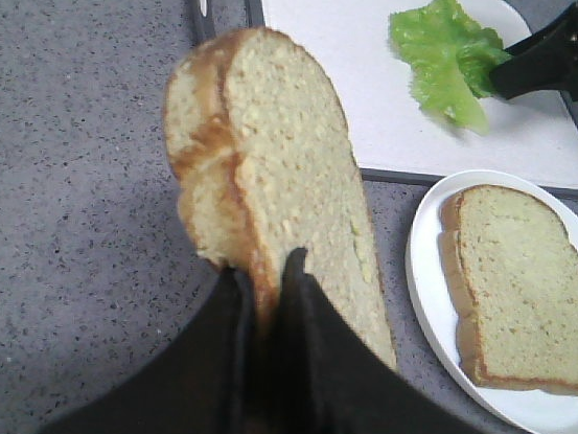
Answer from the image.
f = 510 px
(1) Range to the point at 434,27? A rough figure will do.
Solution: 18 in
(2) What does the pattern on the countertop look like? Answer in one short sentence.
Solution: It is dark grey with small speckles all over.
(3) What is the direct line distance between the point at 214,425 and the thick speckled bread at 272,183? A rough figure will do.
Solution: 3 in
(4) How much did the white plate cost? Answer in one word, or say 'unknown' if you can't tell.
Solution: Unknown
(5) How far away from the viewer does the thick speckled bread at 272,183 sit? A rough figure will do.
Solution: 5 in
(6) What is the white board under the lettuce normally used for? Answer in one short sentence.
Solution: It is normally used as a surface for cutting food.
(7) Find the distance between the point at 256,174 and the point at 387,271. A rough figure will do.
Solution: 9 in
